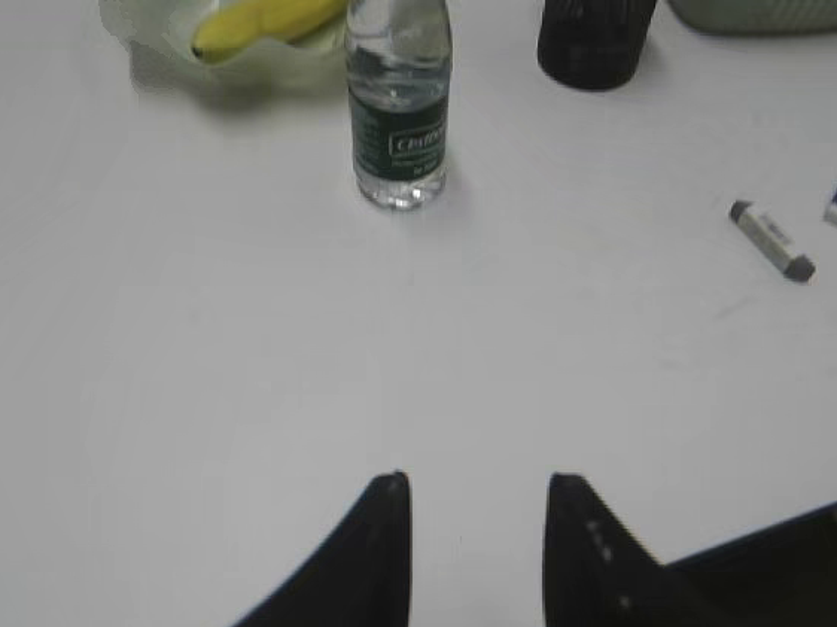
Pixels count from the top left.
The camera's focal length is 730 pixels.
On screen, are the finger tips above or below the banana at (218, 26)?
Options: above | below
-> below
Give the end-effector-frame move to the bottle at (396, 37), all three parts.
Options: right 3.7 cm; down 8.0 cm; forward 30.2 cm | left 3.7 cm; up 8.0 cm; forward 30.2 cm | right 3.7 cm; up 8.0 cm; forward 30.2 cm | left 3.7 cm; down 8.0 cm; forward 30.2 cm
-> left 3.7 cm; up 8.0 cm; forward 30.2 cm
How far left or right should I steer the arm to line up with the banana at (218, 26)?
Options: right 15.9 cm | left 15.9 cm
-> left 15.9 cm
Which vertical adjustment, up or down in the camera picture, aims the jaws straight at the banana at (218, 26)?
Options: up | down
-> up
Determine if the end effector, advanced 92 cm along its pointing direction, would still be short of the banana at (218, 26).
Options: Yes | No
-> No
